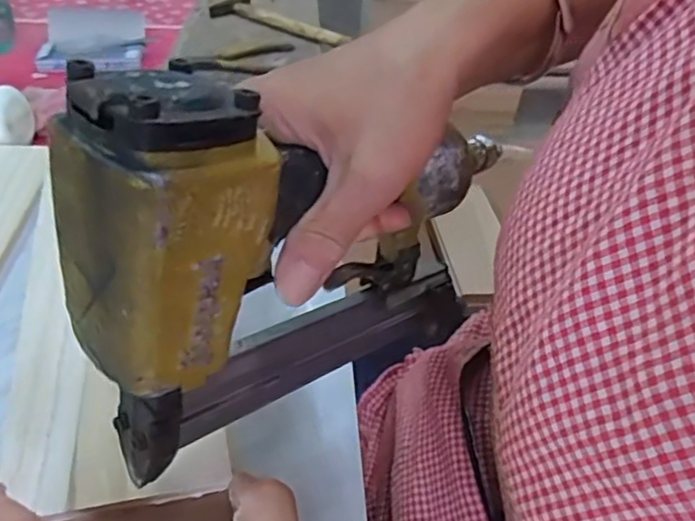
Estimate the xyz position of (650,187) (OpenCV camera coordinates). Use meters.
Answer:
(0.077, -0.019, 0.165)

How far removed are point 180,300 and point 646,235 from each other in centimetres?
13.6

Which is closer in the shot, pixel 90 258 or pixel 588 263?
pixel 588 263

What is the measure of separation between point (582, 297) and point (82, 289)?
0.156m

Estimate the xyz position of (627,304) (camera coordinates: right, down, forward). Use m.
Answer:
(0.070, 0.011, 0.163)

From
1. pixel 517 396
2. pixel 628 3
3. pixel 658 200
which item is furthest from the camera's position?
pixel 628 3

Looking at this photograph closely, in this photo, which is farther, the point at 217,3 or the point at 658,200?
the point at 217,3

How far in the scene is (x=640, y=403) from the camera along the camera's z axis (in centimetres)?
15.1

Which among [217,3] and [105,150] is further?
[217,3]

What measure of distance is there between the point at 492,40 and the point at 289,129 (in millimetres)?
93

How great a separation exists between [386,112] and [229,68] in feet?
2.067

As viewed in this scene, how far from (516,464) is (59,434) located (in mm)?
212

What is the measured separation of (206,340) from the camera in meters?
0.223

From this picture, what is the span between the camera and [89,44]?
2.733 ft

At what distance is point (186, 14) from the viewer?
0.977 m

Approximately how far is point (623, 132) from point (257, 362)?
0.175 m

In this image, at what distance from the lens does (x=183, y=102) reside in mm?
186

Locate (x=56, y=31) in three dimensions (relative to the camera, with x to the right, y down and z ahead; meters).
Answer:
(-0.374, -0.295, 0.818)

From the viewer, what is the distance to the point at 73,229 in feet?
0.660

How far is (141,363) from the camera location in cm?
20.9

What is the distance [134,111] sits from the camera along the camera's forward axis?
17.2 centimetres

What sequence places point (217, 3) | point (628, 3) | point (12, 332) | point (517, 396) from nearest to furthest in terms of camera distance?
point (517, 396), point (628, 3), point (12, 332), point (217, 3)

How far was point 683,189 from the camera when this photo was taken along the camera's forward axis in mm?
160
